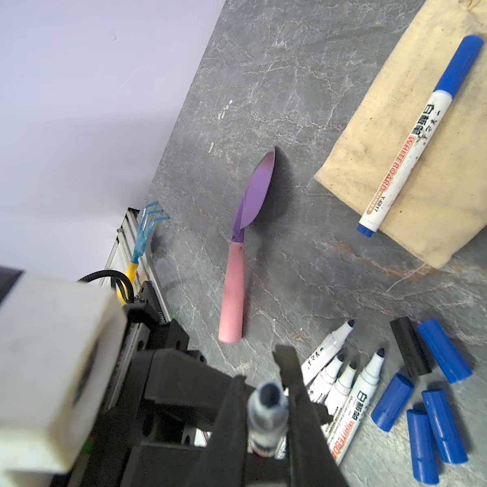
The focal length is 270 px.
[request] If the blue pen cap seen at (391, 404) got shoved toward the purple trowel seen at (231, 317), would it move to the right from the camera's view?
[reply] no
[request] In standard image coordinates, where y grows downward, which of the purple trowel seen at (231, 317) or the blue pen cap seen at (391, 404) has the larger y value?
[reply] the blue pen cap
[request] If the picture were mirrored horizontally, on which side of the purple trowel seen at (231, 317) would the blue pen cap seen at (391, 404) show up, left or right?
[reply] left
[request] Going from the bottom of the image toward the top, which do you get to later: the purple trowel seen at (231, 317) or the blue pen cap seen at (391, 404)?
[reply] the purple trowel
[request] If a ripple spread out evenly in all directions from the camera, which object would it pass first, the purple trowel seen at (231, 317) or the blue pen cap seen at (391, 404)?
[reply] the blue pen cap
